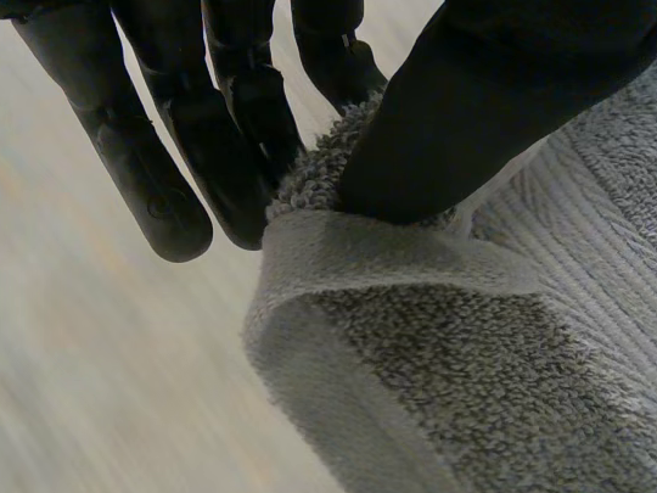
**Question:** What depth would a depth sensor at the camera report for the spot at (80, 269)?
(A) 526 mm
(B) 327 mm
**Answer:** (A) 526 mm

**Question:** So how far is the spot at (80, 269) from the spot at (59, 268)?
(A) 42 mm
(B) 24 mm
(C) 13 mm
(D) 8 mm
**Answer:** (B) 24 mm

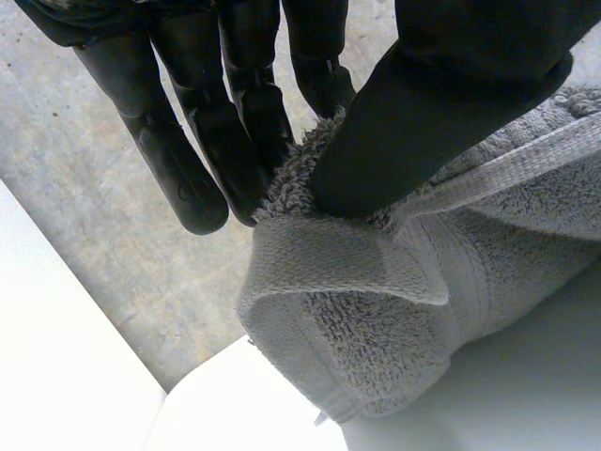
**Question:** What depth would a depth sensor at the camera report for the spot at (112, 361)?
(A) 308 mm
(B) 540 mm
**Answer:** (B) 540 mm

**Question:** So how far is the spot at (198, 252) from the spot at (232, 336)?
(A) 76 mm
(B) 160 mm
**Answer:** (B) 160 mm

